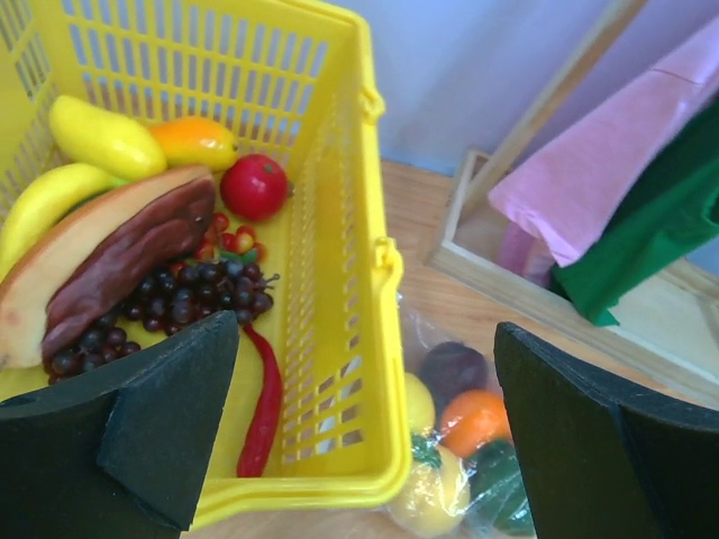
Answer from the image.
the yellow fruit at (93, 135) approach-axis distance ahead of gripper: 28.3 cm
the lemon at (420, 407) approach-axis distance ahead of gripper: 9.4 cm
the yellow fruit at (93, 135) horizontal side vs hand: Left
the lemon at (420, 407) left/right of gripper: Right
